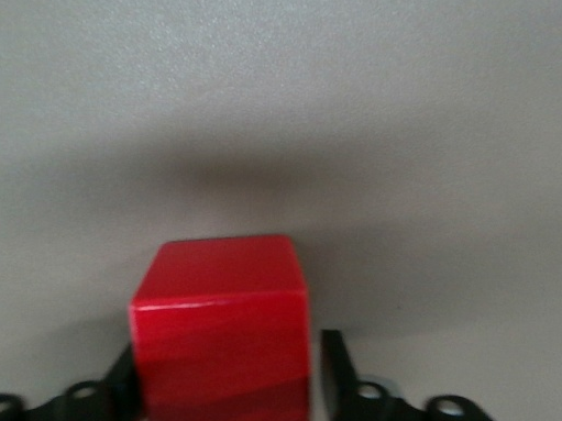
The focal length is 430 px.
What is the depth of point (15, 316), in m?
0.163
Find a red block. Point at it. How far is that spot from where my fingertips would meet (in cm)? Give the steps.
Where the fingertips would meet: pixel (239, 350), depth ≈ 16.4 cm
Red block: pixel (220, 313), depth ≈ 11.6 cm
Ahead = object depth − fingertip depth = 11.6 − 16.4 = -4.8 cm
Right of the fingertips ≈ -0.2 cm
Down from the fingertips ≈ -2.8 cm
Straight-line distance = √(ahead² + right² + down²) = √((-4.8)² + (-0.2)² + (-2.8)²) = 5.6 cm
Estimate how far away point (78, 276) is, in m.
0.161
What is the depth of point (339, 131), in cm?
15.5
